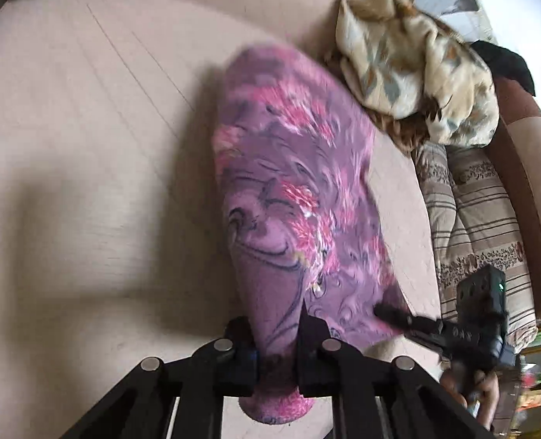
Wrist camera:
1. Is the camera closer to the beige quilted bed cover seen at column 84, row 168 than to the point at column 187, row 58? Yes or no?
Yes.
2. i need the depth for the point at column 131, row 358
No need to be exact.
Around 123 millimeters.
3. Please report the distance between the lens and the crumpled floral cloth seen at column 414, row 64. No need to be exact.
Around 346 millimeters.
4. between the point at column 216, row 327 and the point at column 314, row 384 which is further from camera
The point at column 216, row 327.
5. From this vantage point, how far off is the point at column 201, row 184? No need to be exact.
Around 194 millimeters.
6. What is the depth value of the point at column 190, row 236? No need to be exact.
Around 177 millimeters.
7. Estimate how far from the lens the point at column 119, row 190 is. No need to be exact.
Around 153 millimeters.
